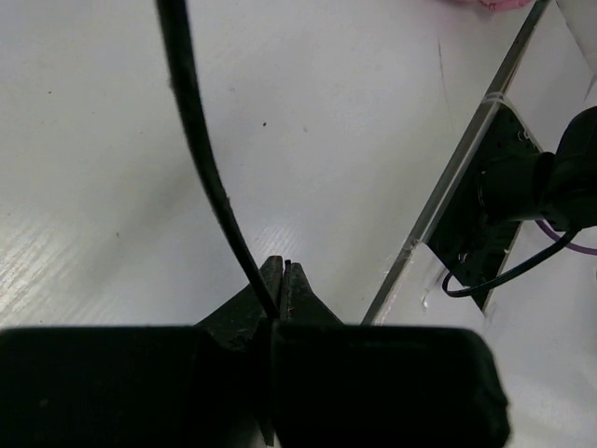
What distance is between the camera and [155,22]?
23.0cm

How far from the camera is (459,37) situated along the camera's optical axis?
383 mm

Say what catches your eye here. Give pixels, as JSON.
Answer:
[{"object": "cable", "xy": [201, 140]}]

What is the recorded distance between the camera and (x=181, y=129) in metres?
0.237

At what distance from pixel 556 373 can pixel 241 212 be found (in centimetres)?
46.5

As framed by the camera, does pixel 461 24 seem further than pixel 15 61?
Yes

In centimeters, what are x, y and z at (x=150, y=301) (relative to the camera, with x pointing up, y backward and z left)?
(-4.5, -22.5, 9.1)

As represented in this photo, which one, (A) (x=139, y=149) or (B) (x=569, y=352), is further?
(B) (x=569, y=352)

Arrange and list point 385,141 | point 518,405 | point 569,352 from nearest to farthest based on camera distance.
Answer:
point 385,141 → point 518,405 → point 569,352

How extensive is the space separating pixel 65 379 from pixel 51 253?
0.204 meters

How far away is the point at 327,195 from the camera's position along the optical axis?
0.293 meters

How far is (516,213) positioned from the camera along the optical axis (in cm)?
34.9

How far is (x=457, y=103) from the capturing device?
1.242 ft

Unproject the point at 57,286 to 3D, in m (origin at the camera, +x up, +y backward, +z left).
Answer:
(-0.032, -0.200, 0.133)

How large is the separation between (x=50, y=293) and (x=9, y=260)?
26 millimetres

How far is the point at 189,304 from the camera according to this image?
9.30 inches

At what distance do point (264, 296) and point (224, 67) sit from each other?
206 millimetres

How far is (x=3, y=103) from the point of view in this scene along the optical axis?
19.1 centimetres
